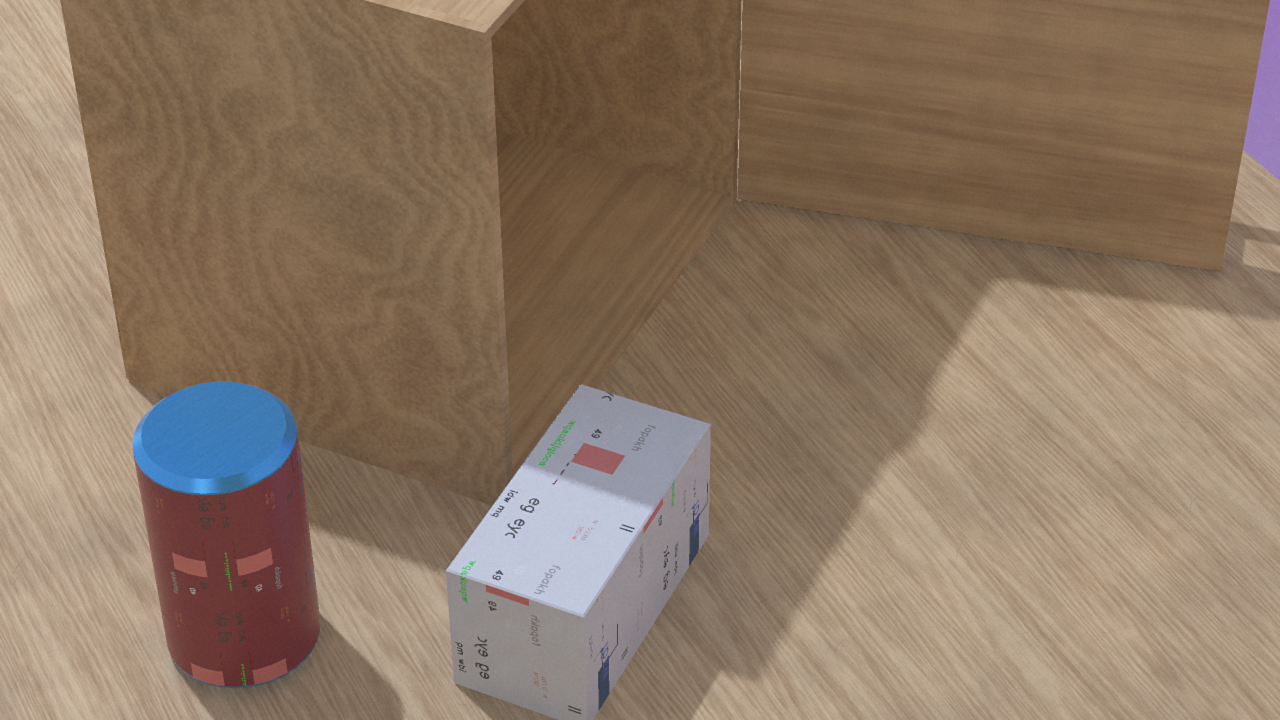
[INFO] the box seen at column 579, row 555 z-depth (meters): 1.1
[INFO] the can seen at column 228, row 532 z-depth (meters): 1.1
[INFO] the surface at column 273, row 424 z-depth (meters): 1.1
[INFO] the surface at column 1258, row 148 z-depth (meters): 2.7
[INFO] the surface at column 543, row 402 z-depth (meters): 1.3
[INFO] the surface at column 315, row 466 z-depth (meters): 1.2
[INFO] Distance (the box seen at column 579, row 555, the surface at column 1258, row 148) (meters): 1.8
